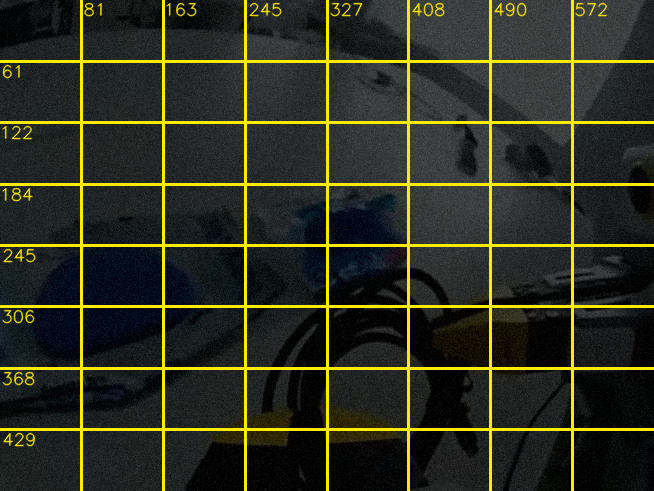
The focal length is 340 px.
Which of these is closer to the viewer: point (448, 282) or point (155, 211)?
point (155, 211)
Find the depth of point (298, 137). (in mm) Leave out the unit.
452
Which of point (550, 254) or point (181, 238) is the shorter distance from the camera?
point (181, 238)
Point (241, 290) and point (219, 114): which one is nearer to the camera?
point (241, 290)
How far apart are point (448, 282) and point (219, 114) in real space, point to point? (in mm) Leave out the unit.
363
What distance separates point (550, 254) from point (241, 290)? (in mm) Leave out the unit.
607
